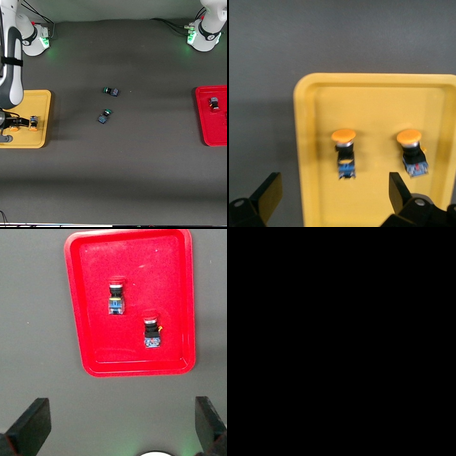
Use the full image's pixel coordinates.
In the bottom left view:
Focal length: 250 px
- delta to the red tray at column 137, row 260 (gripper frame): Right by 6 mm / up by 158 mm / forward by 391 mm
